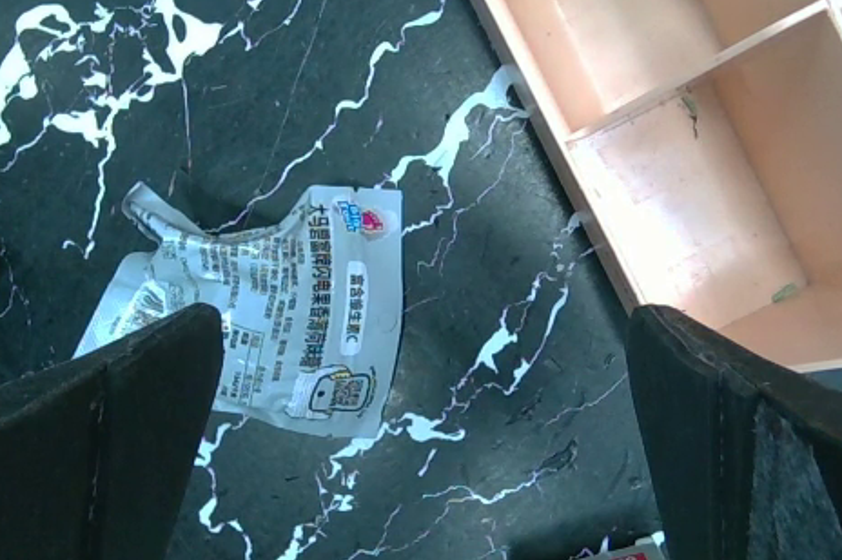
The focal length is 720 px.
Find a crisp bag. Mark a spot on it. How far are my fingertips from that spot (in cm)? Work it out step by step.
Where the fingertips would meet: pixel (425, 317), depth ≈ 14.9 cm
Crisp bag: pixel (303, 289), depth ≈ 22.4 cm
Forward = object depth − fingertip depth = 22.4 − 14.9 = 7.5 cm
Right of the fingertips ≈ -4.2 cm
Down from the fingertips ≈ 0.0 cm
Distance = √(forward² + right² + down²) = √(7.5² + (-4.2)² + 0.0²) = 8.6 cm
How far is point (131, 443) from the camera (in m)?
0.106
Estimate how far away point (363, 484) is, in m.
0.255
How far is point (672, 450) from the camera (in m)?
0.123
